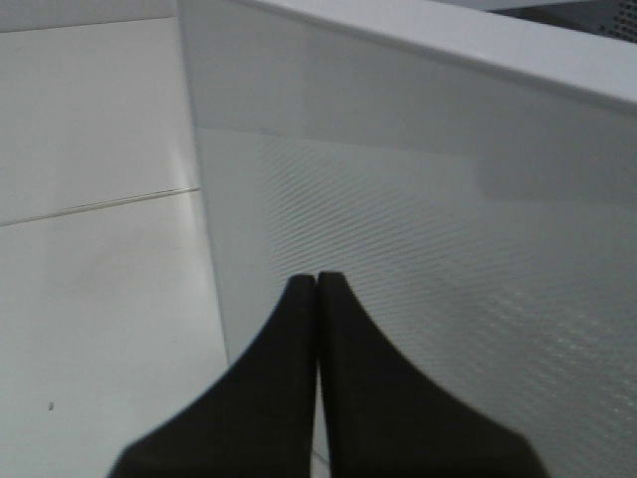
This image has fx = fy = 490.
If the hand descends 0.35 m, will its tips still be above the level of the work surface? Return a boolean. False
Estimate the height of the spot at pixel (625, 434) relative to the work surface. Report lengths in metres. It's 0.17 m up.
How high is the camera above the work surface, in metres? The camera is at 0.29 m.
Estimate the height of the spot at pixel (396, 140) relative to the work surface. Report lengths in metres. It's 0.22 m up.
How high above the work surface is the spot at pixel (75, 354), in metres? It's 0.00 m up.
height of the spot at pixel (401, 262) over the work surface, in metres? It's 0.18 m up.
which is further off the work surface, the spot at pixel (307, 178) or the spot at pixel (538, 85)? It's the spot at pixel (538, 85).
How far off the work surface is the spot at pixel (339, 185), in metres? It's 0.20 m up.
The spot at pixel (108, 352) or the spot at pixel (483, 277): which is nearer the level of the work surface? The spot at pixel (108, 352) is lower.
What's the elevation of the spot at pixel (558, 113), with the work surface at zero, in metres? It's 0.24 m up.
